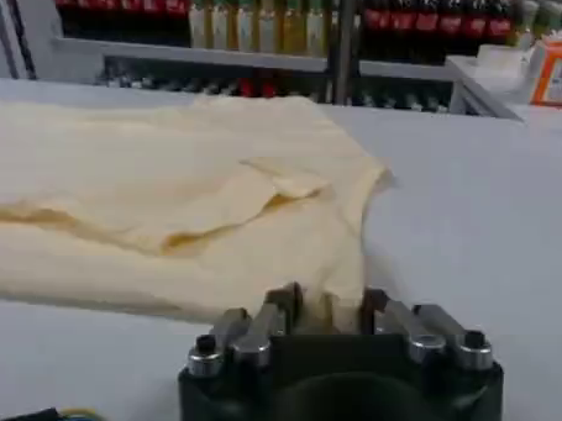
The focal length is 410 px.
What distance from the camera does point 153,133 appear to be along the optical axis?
0.451 m

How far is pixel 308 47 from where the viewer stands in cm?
125.4

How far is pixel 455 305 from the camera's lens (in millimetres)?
230

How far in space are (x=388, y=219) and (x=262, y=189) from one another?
0.333 feet

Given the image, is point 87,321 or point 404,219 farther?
point 404,219

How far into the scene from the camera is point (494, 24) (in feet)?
3.743

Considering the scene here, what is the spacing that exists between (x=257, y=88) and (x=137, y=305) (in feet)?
4.105

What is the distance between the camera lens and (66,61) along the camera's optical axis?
1469 millimetres

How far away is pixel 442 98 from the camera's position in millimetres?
1373

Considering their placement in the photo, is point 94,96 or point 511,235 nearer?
point 511,235

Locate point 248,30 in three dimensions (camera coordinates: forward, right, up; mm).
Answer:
(1267, -96, 551)

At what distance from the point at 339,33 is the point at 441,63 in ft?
1.088

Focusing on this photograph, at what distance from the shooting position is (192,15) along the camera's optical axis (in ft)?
4.185

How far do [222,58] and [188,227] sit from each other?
1.110 meters

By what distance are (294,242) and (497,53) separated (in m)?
0.891

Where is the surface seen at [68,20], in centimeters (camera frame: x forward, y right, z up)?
(136.1, -67.3, 60.5)

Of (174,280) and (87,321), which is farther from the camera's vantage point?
(174,280)

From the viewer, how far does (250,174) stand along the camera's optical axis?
34.6 cm

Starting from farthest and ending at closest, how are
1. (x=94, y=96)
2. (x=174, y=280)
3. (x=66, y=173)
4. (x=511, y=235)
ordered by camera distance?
1. (x=94, y=96)
2. (x=66, y=173)
3. (x=511, y=235)
4. (x=174, y=280)

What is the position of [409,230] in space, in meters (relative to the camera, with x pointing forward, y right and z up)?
(0.299, 0.096, -0.015)

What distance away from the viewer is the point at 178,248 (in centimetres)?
27.3

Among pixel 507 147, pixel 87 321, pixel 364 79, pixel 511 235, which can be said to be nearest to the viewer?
pixel 87 321

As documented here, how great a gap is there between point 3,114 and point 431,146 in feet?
1.590
